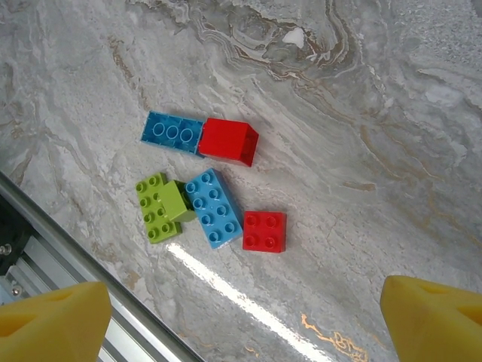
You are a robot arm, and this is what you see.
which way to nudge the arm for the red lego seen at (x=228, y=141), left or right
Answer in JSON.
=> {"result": "left"}
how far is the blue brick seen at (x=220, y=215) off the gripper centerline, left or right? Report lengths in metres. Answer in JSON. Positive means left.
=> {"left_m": 0.019}
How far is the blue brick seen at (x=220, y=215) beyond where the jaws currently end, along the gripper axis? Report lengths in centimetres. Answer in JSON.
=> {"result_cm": 14.1}
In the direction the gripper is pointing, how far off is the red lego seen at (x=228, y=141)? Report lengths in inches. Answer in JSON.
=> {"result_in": 6.5}
